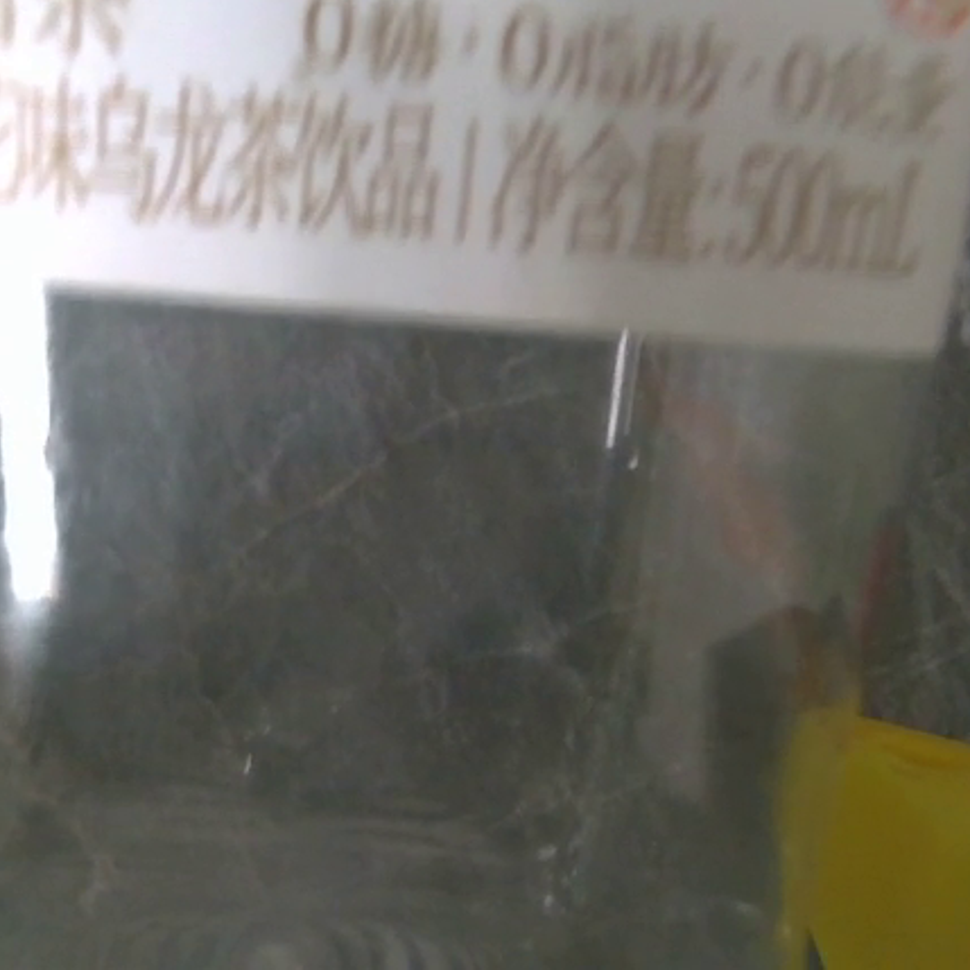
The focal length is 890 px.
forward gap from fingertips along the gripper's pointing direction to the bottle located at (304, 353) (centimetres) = 1.6
